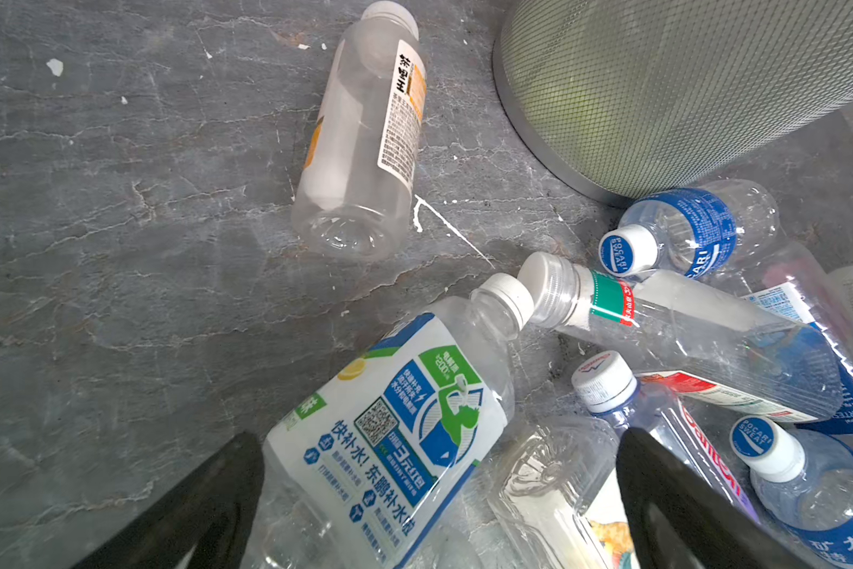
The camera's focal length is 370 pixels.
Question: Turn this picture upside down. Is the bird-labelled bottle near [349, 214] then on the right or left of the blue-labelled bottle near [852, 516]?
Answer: Right

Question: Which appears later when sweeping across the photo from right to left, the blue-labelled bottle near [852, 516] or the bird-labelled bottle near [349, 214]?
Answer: The bird-labelled bottle

